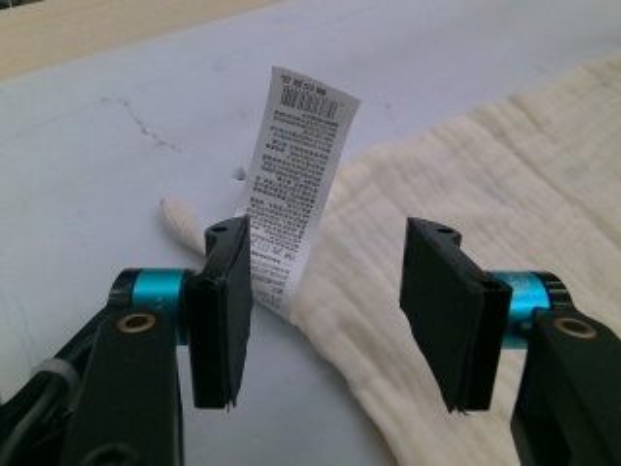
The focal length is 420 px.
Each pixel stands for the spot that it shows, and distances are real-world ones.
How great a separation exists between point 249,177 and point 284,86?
34 millimetres

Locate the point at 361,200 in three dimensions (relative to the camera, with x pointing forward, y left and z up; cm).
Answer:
(17.4, -2.1, 1.3)

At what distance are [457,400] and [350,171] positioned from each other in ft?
0.38

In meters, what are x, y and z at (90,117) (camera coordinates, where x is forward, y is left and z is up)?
(0.170, 0.092, 0.048)

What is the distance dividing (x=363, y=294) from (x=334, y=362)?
0.03 m

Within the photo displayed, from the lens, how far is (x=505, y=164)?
0.662 feet

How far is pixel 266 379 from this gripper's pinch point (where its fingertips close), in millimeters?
45

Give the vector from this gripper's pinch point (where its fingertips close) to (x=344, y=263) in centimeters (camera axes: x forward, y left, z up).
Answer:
(4.4, -0.9, -0.4)

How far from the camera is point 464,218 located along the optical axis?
17.9cm

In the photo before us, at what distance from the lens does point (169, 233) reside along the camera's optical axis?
5.92 inches

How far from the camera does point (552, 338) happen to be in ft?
0.22

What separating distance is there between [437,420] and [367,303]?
4.3cm

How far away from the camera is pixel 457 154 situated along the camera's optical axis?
0.20 metres

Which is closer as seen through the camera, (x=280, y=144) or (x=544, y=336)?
(x=544, y=336)

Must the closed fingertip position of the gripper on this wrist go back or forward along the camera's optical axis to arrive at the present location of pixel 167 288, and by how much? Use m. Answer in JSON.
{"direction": "back", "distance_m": 0.038}

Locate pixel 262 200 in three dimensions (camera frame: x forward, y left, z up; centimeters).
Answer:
(15.1, 1.7, 1.2)

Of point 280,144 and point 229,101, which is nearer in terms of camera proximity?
point 280,144

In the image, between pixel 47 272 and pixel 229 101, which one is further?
pixel 229 101

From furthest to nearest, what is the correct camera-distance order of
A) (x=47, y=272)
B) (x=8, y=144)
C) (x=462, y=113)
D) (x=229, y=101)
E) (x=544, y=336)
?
(x=462, y=113) → (x=229, y=101) → (x=8, y=144) → (x=47, y=272) → (x=544, y=336)

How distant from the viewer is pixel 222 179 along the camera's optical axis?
16.7cm

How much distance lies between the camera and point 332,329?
0.14m

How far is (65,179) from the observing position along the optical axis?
15.3 centimetres

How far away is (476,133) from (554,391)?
17.0 centimetres

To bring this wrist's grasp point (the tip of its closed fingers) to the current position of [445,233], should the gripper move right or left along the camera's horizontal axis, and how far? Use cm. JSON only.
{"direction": "right", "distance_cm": 2.7}

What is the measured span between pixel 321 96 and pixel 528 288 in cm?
8.6

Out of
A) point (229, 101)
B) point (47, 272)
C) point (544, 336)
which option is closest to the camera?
point (544, 336)

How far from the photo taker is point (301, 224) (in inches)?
5.91
